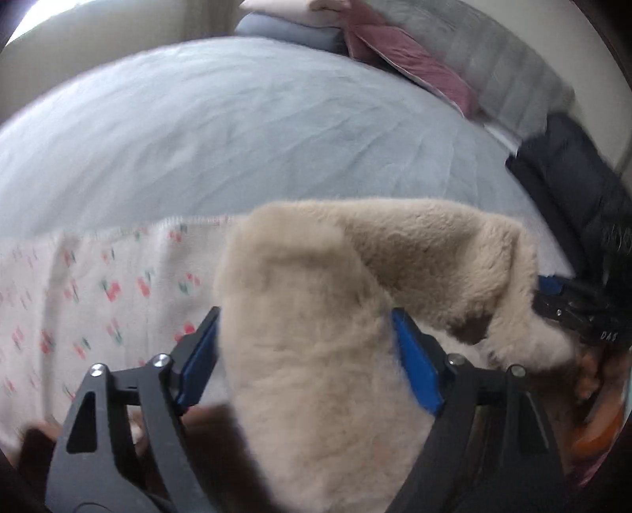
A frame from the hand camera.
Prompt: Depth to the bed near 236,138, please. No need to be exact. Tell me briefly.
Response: The estimated depth of the bed near 236,138 from the camera is 0.21 m.

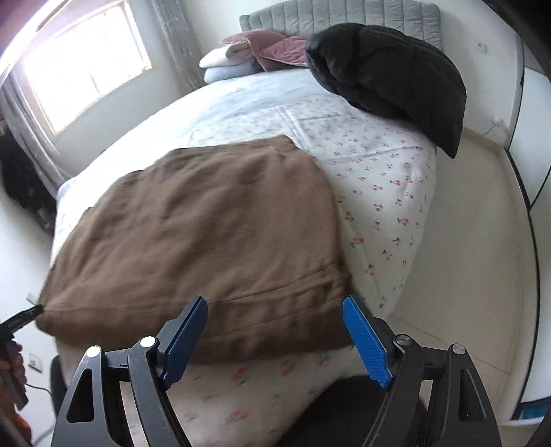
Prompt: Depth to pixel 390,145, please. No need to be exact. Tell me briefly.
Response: The estimated depth of pixel 390,145 from the camera is 0.34 m.

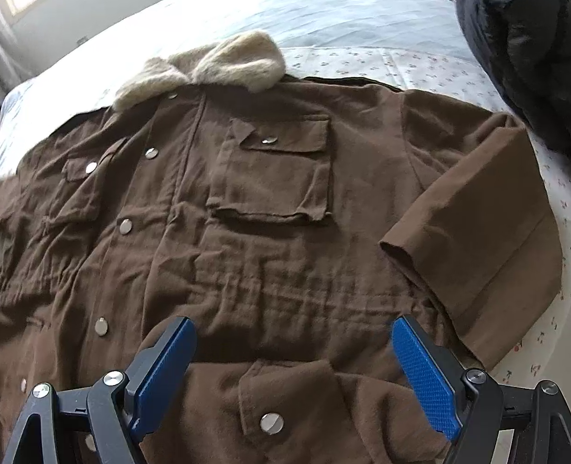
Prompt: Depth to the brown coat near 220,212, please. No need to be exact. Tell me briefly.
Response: The estimated depth of the brown coat near 220,212 from the camera is 0.25 m.

